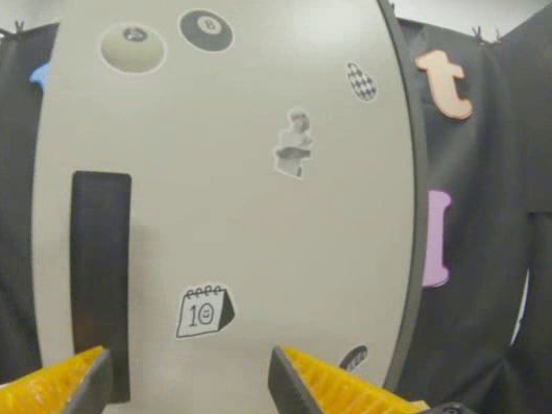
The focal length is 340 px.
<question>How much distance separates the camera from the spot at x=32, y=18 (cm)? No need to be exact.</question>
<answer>102</answer>
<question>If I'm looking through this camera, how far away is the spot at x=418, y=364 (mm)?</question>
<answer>917</answer>
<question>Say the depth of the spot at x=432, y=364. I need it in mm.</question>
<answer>916</answer>
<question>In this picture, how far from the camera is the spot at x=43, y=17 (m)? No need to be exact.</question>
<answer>1.06</answer>
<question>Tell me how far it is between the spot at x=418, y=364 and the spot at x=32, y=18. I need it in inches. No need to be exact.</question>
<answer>85</answer>
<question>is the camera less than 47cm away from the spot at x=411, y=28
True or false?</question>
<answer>False.</answer>
